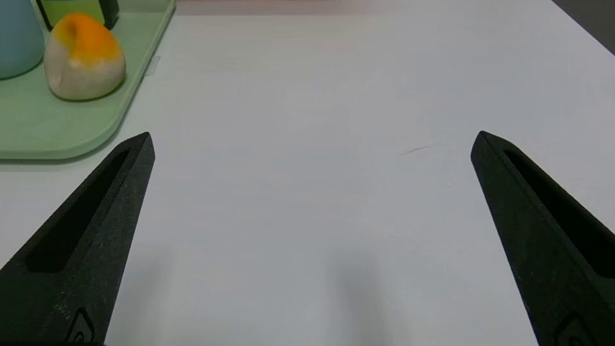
**Question:** Range to the surface at <449, 119>? A rough figure will do. Spell it out.
**Answer:** Thirty-one centimetres

**Question:** Which has the lower depth value, the surface at <202, 334> or the surface at <240, 196>?
**Answer:** The surface at <202, 334>

**Question:** Please compute the straight-line distance between the surface at <388, 69> and the surface at <468, 65>. A rough figure will do. Spell it out.
**Answer:** Seven centimetres

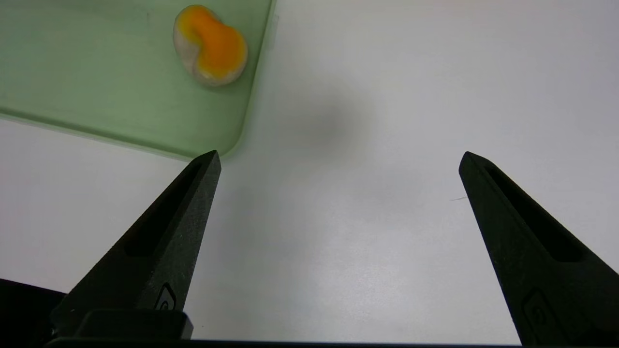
**Question:** Range to the surface at <441, 282>? A rough figure will do. Spell it out.
**Answer:** Twenty-eight centimetres

**Question:** Please compute the straight-line distance between the surface at <441, 282> and the surface at <493, 299>. A rough figure will do. Spell it out.
**Answer:** Five centimetres

